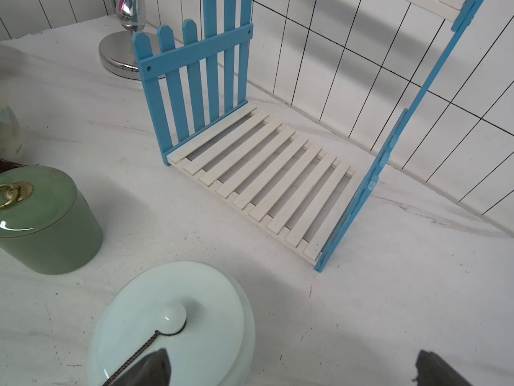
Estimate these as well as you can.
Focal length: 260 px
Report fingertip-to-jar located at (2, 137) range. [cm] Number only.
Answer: 44.3
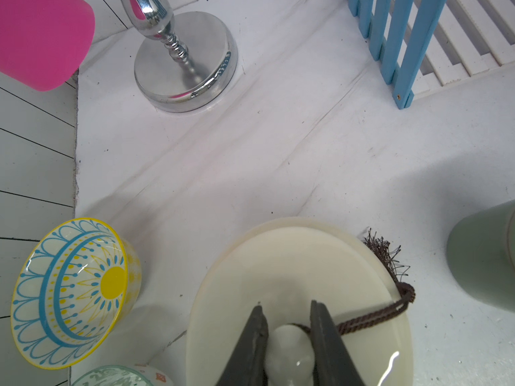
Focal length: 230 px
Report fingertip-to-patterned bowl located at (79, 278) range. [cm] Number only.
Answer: 27.8
